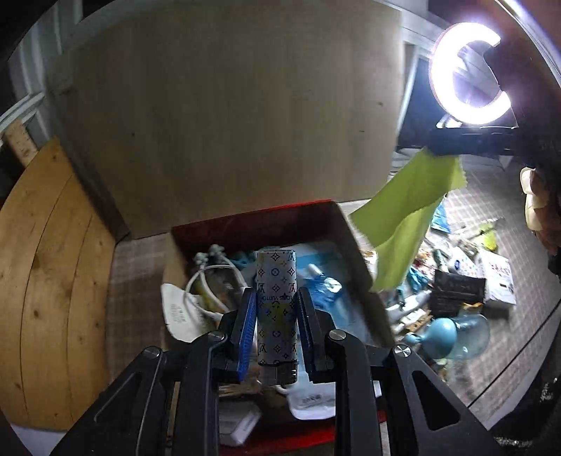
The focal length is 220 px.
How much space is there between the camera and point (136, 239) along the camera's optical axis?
0.385 metres

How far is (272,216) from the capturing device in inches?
12.12

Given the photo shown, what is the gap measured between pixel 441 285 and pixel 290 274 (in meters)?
0.329

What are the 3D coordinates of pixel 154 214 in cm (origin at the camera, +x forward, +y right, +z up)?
(35.9, -23.3, 4.4)

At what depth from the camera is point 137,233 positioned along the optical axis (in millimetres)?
377

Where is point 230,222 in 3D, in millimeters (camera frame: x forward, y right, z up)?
(300, -66, 21)

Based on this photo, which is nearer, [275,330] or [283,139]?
[275,330]

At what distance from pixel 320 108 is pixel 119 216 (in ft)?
1.584

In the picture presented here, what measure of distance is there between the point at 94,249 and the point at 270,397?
15.68 inches

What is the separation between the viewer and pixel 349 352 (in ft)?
0.216

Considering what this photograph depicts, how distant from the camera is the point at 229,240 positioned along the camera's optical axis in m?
0.325

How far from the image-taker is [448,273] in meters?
0.290

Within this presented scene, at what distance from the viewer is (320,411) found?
0.164 m

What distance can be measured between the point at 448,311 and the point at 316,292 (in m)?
0.250

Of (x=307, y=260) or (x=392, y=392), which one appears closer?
(x=392, y=392)

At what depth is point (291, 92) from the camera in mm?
265

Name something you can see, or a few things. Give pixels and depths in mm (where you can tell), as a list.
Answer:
- dark packet [456,288]: 274 mm
- patterned lighter [277,302]: 114 mm
- checked floor [137,281]: 331 mm
- cardboard box [354,246]: 269 mm
- blue-capped bottle [326,286]: 252 mm
- white cable [204,285]

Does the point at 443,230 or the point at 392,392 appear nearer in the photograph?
the point at 392,392
